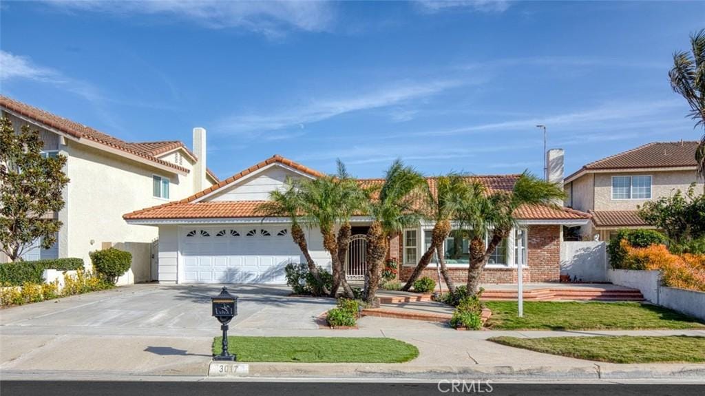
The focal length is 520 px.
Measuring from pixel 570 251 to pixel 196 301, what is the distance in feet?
48.8

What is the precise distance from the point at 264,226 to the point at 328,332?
32.0ft

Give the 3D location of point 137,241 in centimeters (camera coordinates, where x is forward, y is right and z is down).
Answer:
(2352, -980, 198)

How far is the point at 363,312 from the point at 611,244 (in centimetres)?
1181

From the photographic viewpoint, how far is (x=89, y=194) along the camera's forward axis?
20609mm

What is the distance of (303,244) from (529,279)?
9.37 metres

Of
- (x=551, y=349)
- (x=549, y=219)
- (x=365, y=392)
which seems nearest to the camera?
(x=365, y=392)

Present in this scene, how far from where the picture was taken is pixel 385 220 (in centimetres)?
1430

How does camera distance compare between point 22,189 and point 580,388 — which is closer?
point 580,388

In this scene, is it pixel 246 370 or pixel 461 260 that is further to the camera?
pixel 461 260

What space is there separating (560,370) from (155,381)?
6432 millimetres

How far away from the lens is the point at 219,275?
68.2ft

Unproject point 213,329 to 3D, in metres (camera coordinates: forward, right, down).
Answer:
(11.90, -3.20, 3.03)

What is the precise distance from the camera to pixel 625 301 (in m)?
16.9

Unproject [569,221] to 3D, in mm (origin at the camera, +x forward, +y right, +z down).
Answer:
(19422, 8144, 880)

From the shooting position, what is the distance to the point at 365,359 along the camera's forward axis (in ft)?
28.8

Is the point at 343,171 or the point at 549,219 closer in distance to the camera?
the point at 343,171

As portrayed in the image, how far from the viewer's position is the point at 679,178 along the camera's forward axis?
27562 mm

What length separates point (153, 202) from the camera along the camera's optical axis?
2514 cm

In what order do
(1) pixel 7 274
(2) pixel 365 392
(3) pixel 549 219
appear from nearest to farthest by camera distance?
(2) pixel 365 392
(1) pixel 7 274
(3) pixel 549 219

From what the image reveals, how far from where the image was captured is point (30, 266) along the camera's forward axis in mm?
16656

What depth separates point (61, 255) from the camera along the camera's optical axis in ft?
63.0

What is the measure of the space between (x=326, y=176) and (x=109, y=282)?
10149 mm
